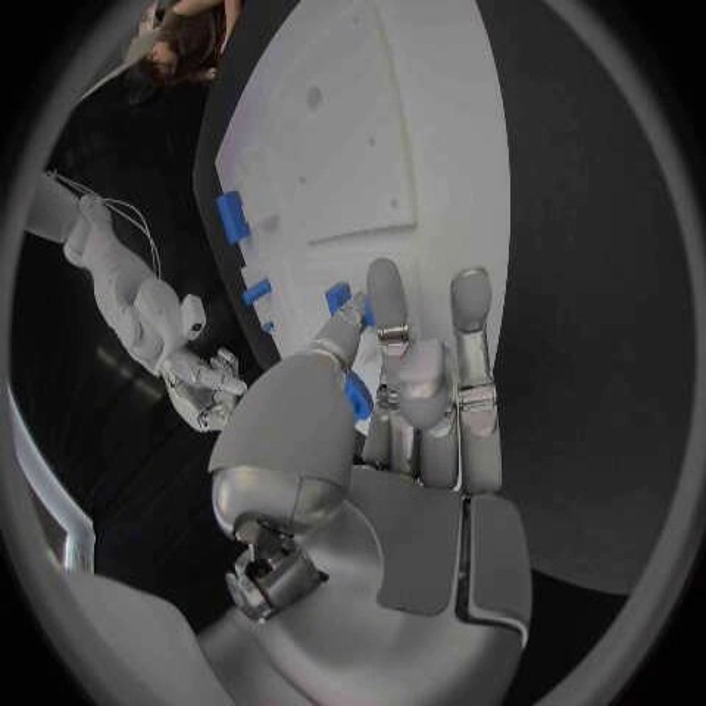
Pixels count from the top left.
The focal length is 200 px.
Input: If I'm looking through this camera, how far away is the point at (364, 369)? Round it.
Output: Approximately 0.21 m
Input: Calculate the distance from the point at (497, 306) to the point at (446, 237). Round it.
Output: Approximately 0.05 m
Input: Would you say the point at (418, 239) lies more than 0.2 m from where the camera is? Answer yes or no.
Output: No
